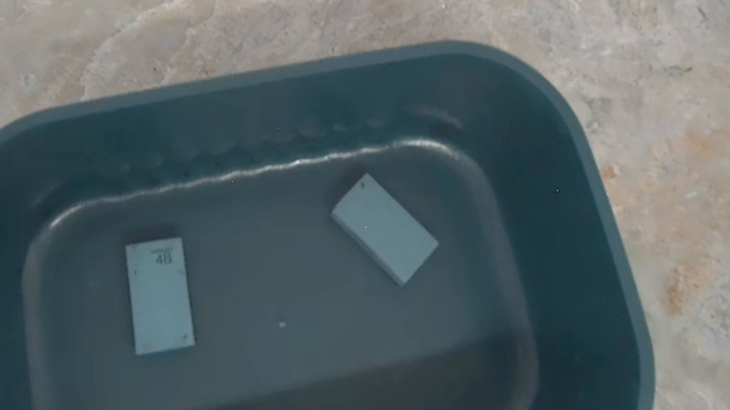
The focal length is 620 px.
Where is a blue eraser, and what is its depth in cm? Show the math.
Location: (379, 224)
Endpoints: (347, 192), (421, 265)
Span in the image = sqrt((421 - 347)^2 + (265 - 192)^2) = 104 px
Real span ≈ 4.4 cm
Distance from the camera = focal length * real span / span in the image = 620 * 4.4 / 104 = 26.2 cm
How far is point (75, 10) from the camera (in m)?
0.306
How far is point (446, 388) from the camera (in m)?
0.272
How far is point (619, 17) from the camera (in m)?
0.327
